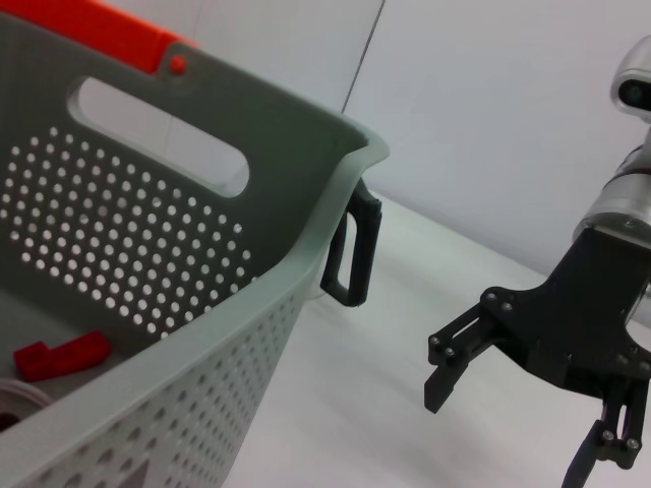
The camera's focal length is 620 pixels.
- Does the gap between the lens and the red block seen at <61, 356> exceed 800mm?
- no
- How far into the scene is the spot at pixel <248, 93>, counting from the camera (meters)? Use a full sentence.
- The estimated depth of the spot at pixel <248, 93> from the camera is 0.302m.
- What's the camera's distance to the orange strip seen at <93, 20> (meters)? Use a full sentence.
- The orange strip seen at <93, 20> has a depth from the camera of 0.325m.
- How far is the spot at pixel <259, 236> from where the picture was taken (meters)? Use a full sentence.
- The camera sees the spot at pixel <259, 236> at a depth of 0.315m.
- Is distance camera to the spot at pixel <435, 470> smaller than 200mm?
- no
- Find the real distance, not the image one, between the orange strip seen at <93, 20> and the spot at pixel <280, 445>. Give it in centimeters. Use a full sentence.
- The straight-line distance between the orange strip seen at <93, 20> and the spot at pixel <280, 445> is 25.5cm.
